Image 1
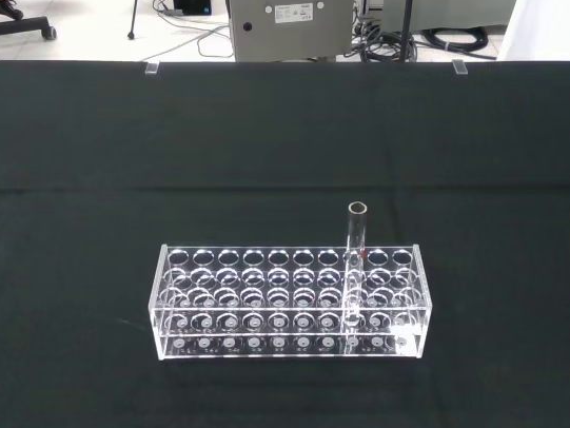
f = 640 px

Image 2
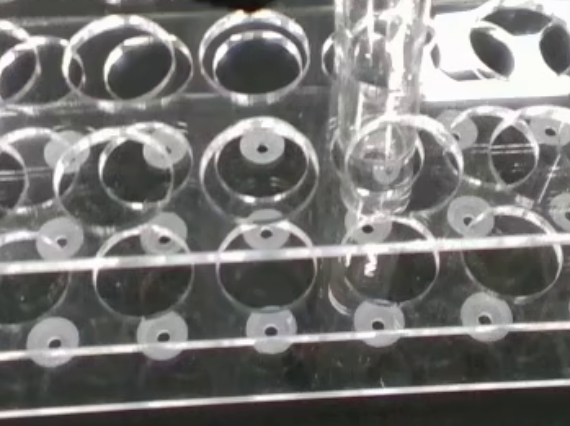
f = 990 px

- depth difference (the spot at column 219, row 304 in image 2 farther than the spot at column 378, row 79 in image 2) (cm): 3.7
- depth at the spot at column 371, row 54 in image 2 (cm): 17.4
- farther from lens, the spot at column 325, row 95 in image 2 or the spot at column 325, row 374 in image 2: spot at column 325, row 374 in image 2
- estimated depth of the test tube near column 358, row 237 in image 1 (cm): 56.1
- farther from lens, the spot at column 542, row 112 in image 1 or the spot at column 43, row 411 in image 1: spot at column 542, row 112 in image 1
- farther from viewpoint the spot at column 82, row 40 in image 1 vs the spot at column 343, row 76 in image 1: spot at column 82, row 40 in image 1
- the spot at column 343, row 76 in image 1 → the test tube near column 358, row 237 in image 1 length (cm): 52.4
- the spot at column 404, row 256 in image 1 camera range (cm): 61.7
